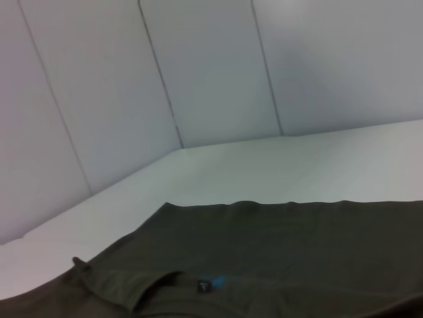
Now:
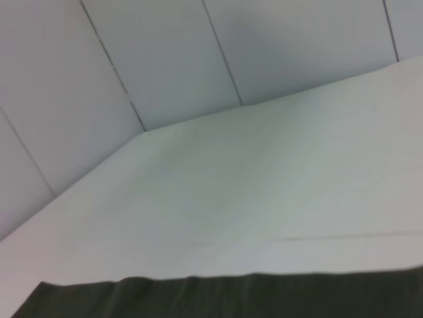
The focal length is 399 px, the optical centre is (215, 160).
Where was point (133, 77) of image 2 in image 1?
[182, 95]
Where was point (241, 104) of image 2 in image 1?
[282, 134]
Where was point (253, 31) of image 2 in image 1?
[304, 66]
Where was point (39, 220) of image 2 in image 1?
[75, 214]
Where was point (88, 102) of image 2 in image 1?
[137, 112]
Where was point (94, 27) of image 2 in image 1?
[154, 45]
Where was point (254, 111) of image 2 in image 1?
[294, 142]
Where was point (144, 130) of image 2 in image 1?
[182, 147]
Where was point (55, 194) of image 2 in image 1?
[92, 193]
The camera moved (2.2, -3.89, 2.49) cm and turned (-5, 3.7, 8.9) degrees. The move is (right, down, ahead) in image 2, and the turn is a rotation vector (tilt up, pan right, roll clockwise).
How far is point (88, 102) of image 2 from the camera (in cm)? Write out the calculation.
Same point in image 1: (137, 112)
Lens distortion: small
Without the rotation = (137, 112) rotated by (5, -3.7, -8.9) degrees = (99, 90)
Parallax in y = 90 − 102 = -12 px
Pixels from centre = 90 − 160 = -70 px
Depth = (focal length × move down − pixels from centre × move ahead) ÷ parallax = (399 × (-3.89) − (-70) × 2.49) ÷ (-12) = (-1552.11 − (-174.3)) ÷ (-12) = -1377.81 ÷ (-12) = 114.8 cm
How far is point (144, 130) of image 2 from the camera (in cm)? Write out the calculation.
Same point in image 1: (182, 147)
Lens distortion: small
Without the rotation = (182, 147) rotated by (5, -3.7, -8.9) degrees = (151, 119)
Parallax in y = 119 − 130 = -11 px
Pixels from centre = 119 − 160 = -41 px
Depth = (focal length × move down − pixels from centre × move ahead) ÷ parallax = (399 × (-3.89) − (-41) × 2.49) ÷ (-11) = (-1552.11 − (-102.09)) ÷ (-11) = -1450.02 ÷ (-11) = 131.8 cm
